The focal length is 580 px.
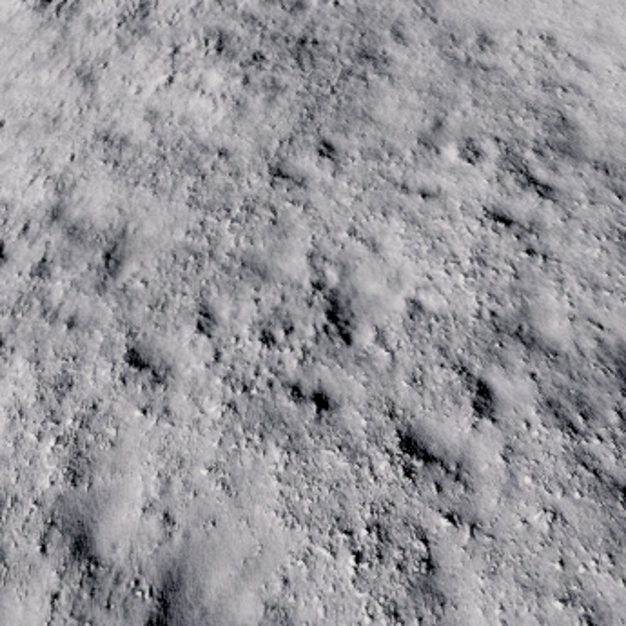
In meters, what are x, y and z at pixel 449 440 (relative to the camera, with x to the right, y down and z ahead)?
(1.66, 1.49, 7.02)

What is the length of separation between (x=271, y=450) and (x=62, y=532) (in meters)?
2.39

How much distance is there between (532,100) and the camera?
1072 centimetres

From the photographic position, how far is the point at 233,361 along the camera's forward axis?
8.36 metres

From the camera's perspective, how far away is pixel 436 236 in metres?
9.05

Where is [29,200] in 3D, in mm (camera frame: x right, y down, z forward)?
(-5122, -2160, 11452)

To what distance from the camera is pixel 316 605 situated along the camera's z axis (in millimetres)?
6285

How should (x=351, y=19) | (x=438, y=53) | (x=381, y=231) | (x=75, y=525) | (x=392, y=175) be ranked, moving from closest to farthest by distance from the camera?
(x=75, y=525) → (x=381, y=231) → (x=392, y=175) → (x=438, y=53) → (x=351, y=19)

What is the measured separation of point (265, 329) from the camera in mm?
8603

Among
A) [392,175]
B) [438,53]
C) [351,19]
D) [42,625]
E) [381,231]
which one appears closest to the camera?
[42,625]

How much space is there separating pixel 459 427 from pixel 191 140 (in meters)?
7.86

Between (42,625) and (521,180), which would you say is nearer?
(42,625)

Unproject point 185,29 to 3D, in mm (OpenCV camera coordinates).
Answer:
(-3137, -7129, 14389)

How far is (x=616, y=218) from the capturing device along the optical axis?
8592 mm

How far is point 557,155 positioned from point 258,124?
5.90 metres

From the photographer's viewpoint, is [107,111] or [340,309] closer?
[340,309]

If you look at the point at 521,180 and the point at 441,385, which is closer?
the point at 441,385

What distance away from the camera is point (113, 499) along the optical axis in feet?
24.5

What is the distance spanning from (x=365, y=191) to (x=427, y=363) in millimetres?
3639

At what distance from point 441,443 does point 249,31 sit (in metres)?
11.3

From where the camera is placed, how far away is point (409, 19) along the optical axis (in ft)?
43.1

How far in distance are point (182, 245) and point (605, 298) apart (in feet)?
22.1

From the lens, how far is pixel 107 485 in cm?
761
